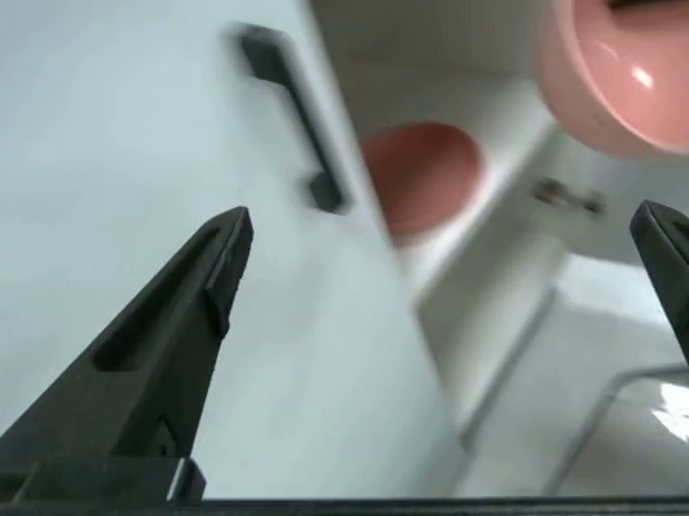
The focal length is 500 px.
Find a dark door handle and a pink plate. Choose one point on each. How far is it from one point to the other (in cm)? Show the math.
Dark door handle: at (264, 43), depth ≈ 21.9 cm
Pink plate: at (420, 155), depth ≈ 53.7 cm
Gap in the image plane ≈ 7.3 cm
Depth gap = 53.7 − 21.9 = 31.8 cm
Total distance = √(gap in the image plane² + depth gap²) = √(7.3² + 31.8²) = 32.6 cm
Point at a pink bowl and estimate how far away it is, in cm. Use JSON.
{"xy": [637, 68], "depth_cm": 37.5}
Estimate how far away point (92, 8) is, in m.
0.17
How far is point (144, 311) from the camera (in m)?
0.09
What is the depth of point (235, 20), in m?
0.21
